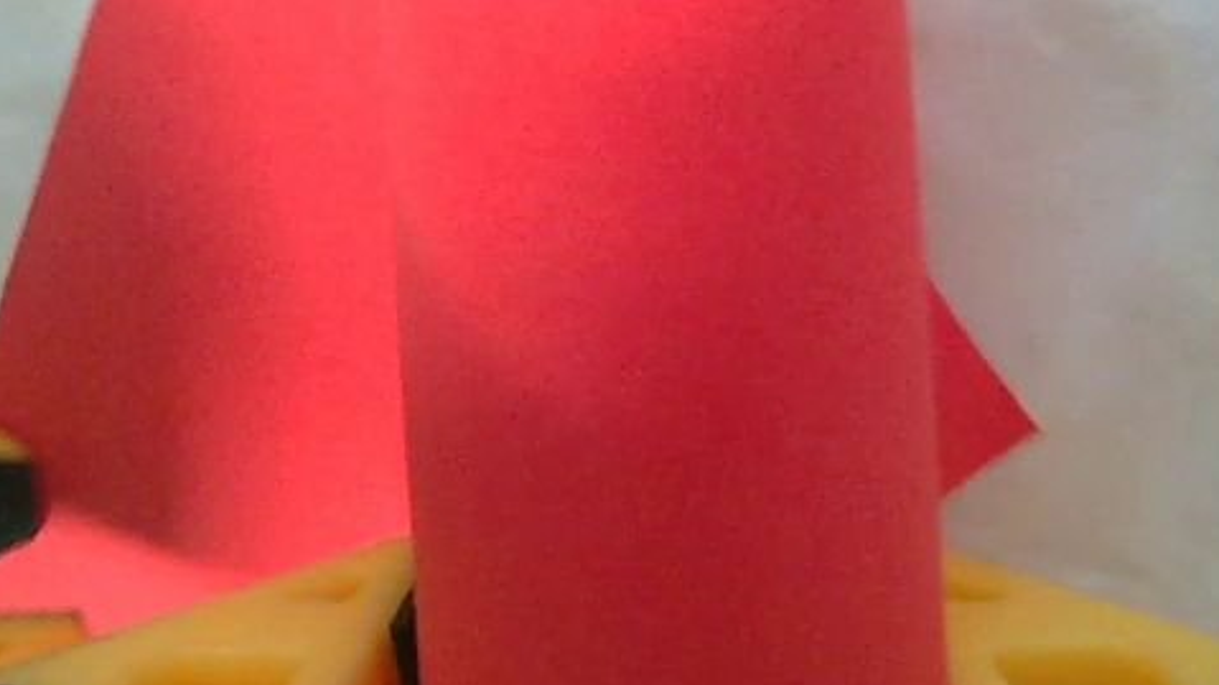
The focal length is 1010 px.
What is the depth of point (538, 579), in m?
0.059
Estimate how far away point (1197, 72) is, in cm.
9.3
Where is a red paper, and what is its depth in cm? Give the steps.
Position in the image: (650, 126)
Edge pixels: (395, 212), (915, 180)
Size in the image = √((915 - 395)² + (212 - 180)²) = 521 px
Physical size ≈ 3.2 cm
Distance = focal length × physical size / size in the image = 1010 × 3.2 / 521 = 6.2 cm
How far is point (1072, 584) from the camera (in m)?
0.100
